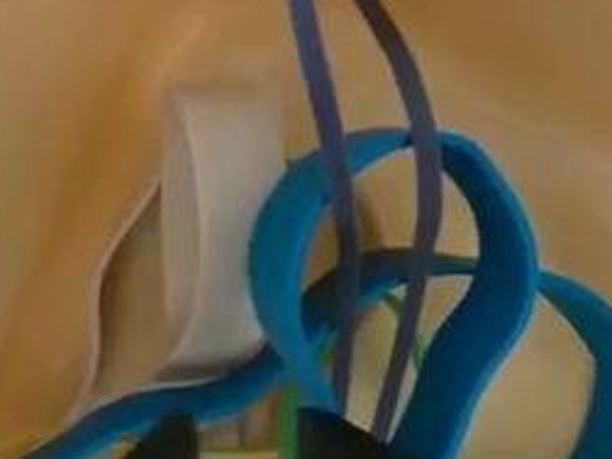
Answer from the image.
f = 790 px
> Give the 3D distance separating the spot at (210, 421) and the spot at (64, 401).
1.4 inches
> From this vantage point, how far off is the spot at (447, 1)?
5.7 inches
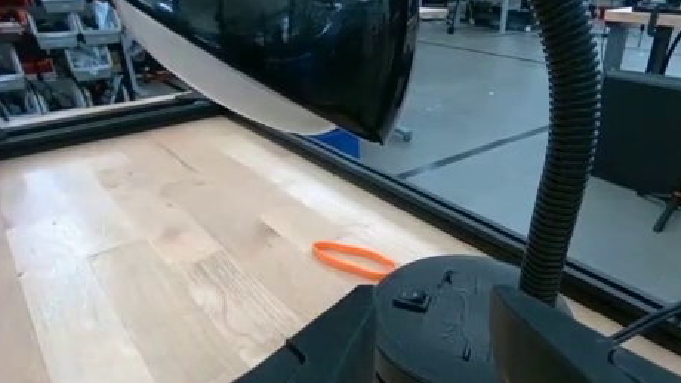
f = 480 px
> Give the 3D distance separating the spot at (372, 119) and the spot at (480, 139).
117.2 inches
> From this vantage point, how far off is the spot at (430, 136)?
120.5 inches
